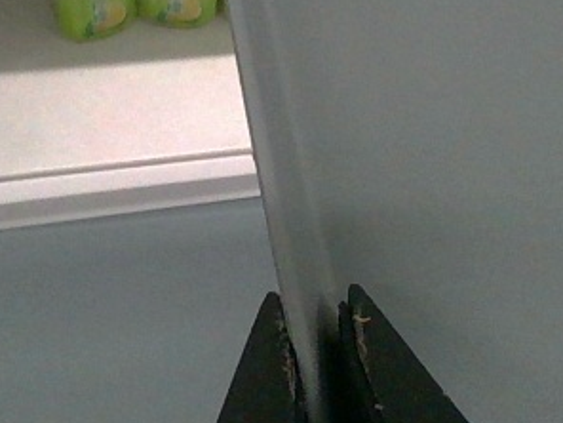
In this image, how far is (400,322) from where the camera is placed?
10.2 centimetres

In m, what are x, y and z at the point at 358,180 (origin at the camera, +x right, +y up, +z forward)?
(0.011, 0.005, 0.112)

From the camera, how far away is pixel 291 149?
0.115 m

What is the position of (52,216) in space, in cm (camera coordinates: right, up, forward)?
(-29.5, -0.5, 96.9)

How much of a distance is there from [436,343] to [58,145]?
0.803m

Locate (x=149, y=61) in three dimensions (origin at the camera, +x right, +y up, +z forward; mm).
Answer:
(-163, 183, 915)

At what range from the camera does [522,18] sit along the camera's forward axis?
0.132m

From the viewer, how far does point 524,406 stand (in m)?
0.107

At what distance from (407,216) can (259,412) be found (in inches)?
1.66

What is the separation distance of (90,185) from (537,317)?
2.583 ft

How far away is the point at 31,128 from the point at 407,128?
806 millimetres

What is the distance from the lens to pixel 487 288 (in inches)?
4.15

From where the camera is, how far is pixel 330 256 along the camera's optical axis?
10.6cm

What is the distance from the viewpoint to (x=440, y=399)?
7.9cm

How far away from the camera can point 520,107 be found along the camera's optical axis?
122 mm

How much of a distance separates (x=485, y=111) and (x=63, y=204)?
0.880 metres

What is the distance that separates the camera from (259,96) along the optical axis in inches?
4.74

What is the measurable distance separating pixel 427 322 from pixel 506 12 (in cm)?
6.1
